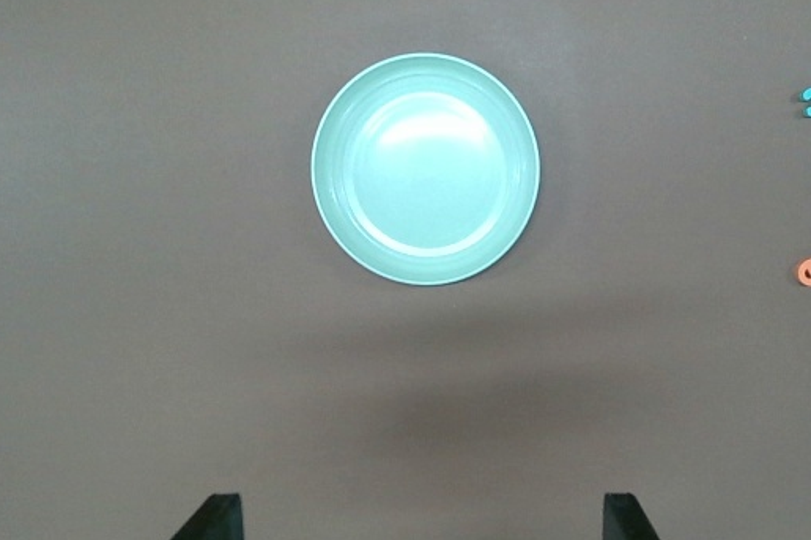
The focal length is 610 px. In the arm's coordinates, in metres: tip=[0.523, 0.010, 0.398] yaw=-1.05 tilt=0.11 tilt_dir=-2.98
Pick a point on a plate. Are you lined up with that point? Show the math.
Plate: at (424, 155)
Where the gripper would land: (468, 265)
Gap right in the picture ≈ -0.038 m
Gap up in the picture ≈ 0.095 m
Picture right, in the arm's axes = (cos(yaw), sin(yaw)) = (cos(-1.05), sin(-1.05)) = (0.498, -0.867)
Picture up, in the arm's axes = (-sin(yaw), cos(yaw)) = (0.867, 0.498)
Move = gap right × picture right + gap up × picture up = -0.038 × (0.498, -0.867) + 0.095 × (0.867, 0.498) = (0.063, 0.080) m
Target = tip + move = (0.523, 0.010) + (0.063, 0.080) = (0.586, 0.090) m
Length of the move = √(0.063² + 0.080²) = 0.102 m
Lined up (within 0.02 m)? 0.102 ≥ 0.02, so no
